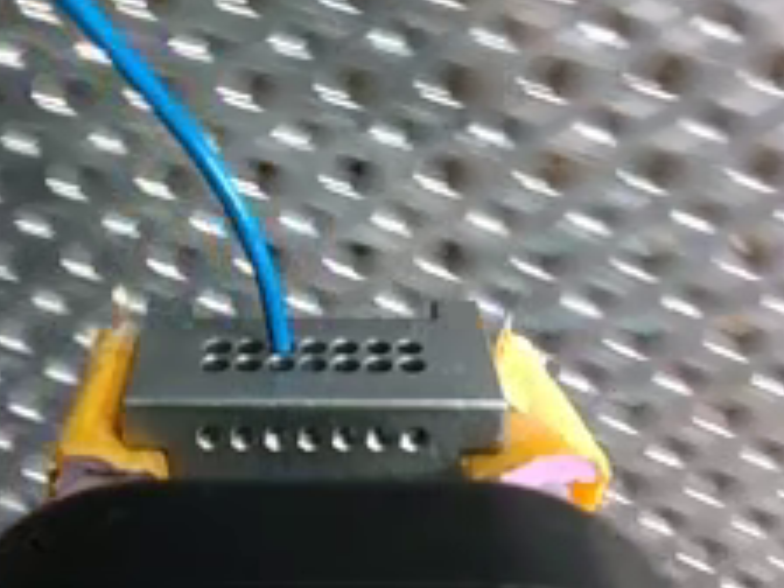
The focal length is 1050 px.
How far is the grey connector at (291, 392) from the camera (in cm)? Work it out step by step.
Physical size ≈ 4.1 cm
Edge pixels: (126, 397), (497, 388)
Size in the image = √((497 - 126)² + (397 - 388)²) = 371 px
Distance = focal length · physical size / size in the image = 1050 · 4.1 / 371 = 11.6 cm
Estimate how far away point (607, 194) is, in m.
0.213
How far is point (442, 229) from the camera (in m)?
0.222
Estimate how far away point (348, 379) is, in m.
0.117
